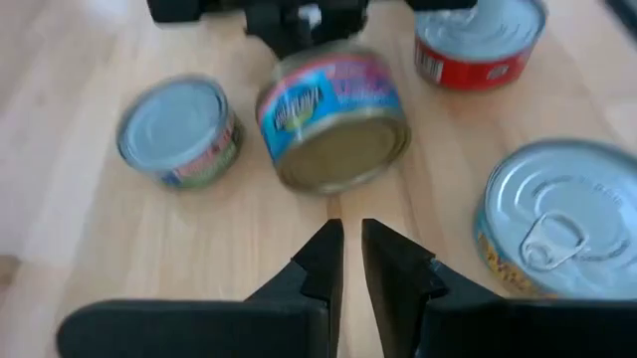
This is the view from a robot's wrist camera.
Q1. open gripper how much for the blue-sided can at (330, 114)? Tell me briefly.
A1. I'd say 7.4 centimeters.

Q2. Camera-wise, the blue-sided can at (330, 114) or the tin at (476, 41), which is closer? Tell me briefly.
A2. The nearer one is the blue-sided can.

